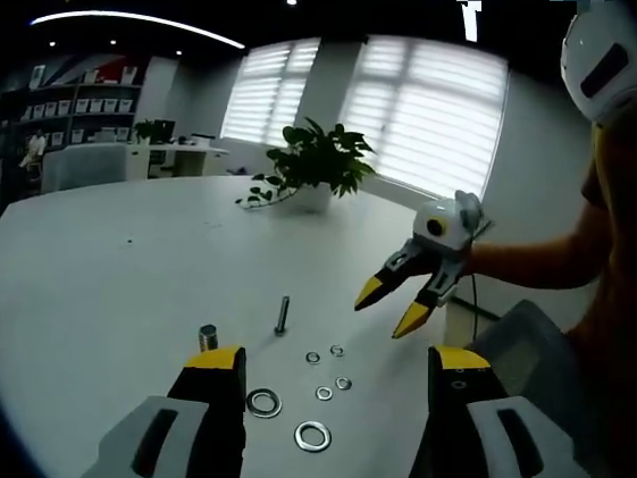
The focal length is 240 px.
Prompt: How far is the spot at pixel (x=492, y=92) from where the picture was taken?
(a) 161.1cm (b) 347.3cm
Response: (a)

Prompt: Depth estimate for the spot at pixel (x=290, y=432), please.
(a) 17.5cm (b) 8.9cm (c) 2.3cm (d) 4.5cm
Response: (a)

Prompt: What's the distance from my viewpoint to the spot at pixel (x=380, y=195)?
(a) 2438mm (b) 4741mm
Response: (a)

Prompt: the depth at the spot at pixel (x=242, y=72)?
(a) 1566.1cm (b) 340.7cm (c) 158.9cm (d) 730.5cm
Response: (b)

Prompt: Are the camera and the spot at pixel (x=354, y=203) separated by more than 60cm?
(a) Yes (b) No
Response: (a)

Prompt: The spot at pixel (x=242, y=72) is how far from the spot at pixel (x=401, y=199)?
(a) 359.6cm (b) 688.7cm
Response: (a)

